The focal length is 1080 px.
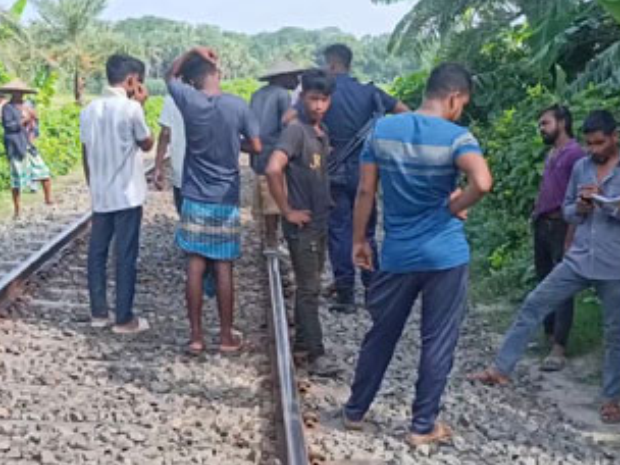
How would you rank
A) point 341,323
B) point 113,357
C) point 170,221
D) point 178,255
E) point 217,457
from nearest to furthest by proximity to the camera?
1. point 217,457
2. point 113,357
3. point 341,323
4. point 178,255
5. point 170,221

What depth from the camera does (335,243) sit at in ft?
28.2

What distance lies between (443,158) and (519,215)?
576cm

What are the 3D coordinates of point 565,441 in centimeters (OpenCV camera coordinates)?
(132, 108, 556)

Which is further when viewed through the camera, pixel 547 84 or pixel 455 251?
pixel 547 84

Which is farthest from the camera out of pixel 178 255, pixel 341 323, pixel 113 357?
pixel 178 255

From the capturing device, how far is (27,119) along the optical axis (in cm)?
1417

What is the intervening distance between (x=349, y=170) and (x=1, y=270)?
11.3 ft

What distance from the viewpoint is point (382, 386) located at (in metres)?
6.32

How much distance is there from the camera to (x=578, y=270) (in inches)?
242

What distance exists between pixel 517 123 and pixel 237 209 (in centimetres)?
681

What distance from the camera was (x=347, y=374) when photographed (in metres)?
6.59

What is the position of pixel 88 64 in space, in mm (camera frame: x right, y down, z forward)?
(-8808, -6672, 43341)

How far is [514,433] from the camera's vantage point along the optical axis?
18.4 ft

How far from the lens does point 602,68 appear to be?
1170 centimetres

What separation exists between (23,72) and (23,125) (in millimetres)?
13309

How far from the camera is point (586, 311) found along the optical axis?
8280 millimetres

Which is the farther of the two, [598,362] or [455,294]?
[598,362]

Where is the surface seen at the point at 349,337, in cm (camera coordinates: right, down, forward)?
(28, 74, 756)

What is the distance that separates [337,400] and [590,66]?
740cm

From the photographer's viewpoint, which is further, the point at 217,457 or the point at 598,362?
the point at 598,362

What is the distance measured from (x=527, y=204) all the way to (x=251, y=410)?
17.9 ft

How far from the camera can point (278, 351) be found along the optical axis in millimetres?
6274
